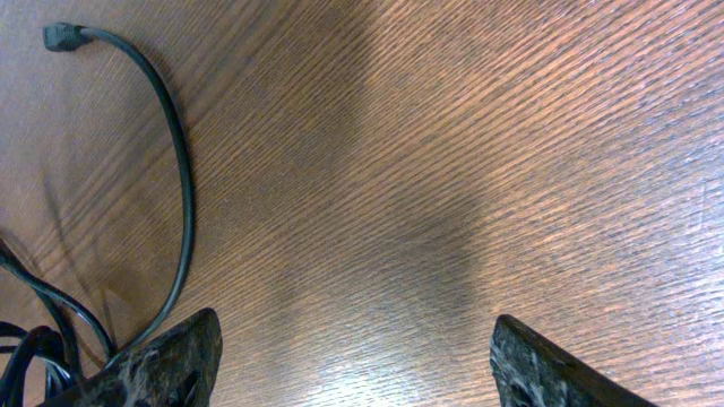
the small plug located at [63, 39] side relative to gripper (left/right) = left
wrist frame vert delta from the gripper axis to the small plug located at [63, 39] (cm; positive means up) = 7.0
